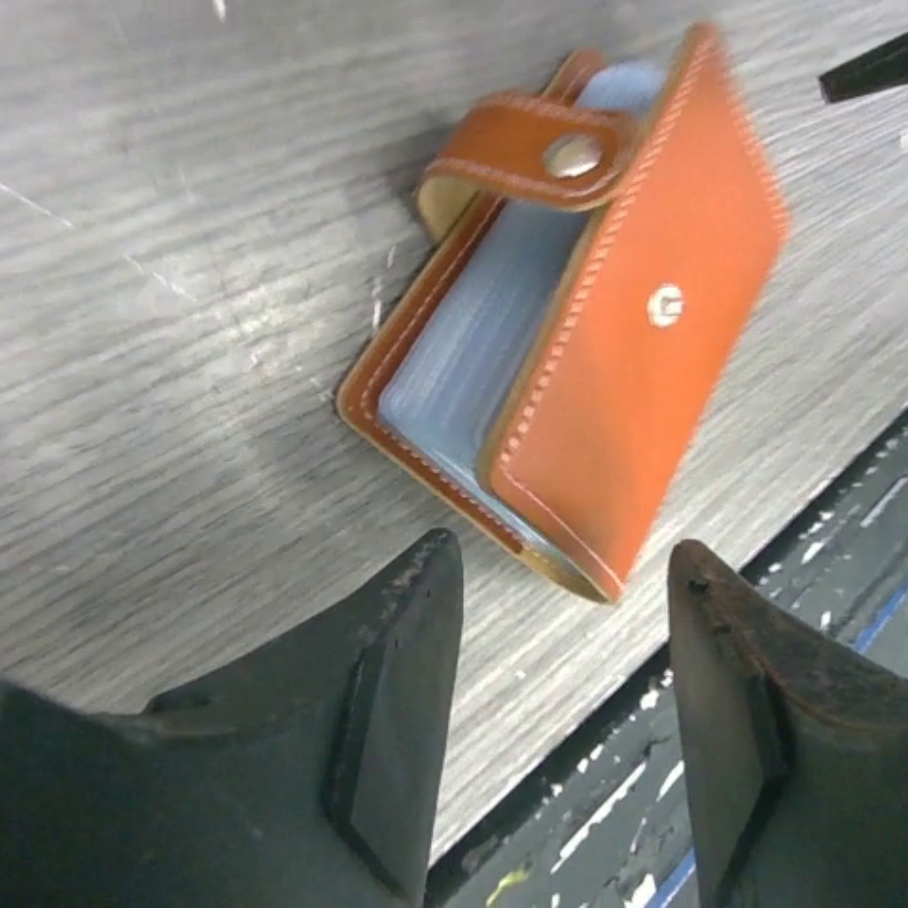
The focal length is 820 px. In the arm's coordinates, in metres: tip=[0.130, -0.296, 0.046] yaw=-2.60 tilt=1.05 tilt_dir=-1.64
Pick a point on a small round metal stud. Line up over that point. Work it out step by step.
Small round metal stud: pixel (572, 159)
Where the gripper would land: (560, 557)
Gap right in the picture ≈ -0.001 m
Gap up in the picture ≈ 0.070 m
Picture right, in the arm's axes = (cos(yaw), sin(yaw)) = (cos(-2.60), sin(-2.60)) = (-0.857, -0.516)
Picture up, in the arm's axes = (-sin(yaw), cos(yaw)) = (0.516, -0.857)
Move = gap right × picture right + gap up × picture up = -0.001 × (-0.857, -0.516) + 0.070 × (0.516, -0.857) = (0.037, -0.059) m
Target = tip + move = (0.130, -0.296) + (0.037, -0.059) = (0.167, -0.355) m
Length of the move = √(0.037² + (-0.059)²) = 0.070 m
Lined up to begin with (within 0.02 m)? 0.070 ≥ 0.02, so no
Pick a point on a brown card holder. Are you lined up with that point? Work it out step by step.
Brown card holder: pixel (666, 171)
Where the gripper would land: (560, 557)
Gap right in the picture ≈ 0.022 m
Gap up in the picture ≈ 0.071 m
Picture right, in the arm's axes = (cos(yaw), sin(yaw)) = (cos(-2.60), sin(-2.60)) = (-0.857, -0.516)
Picture up, in the arm's axes = (-sin(yaw), cos(yaw)) = (0.516, -0.857)
Move = gap right × picture right + gap up × picture up = 0.022 × (-0.857, -0.516) + 0.071 × (0.516, -0.857) = (0.018, -0.072) m
Target = tip + move = (0.130, -0.296) + (0.018, -0.072) = (0.148, -0.368) m
Length of the move = √(0.018² + (-0.072)²) = 0.074 m
Lined up (within 0.02 m)? 0.074 ≥ 0.02, so no
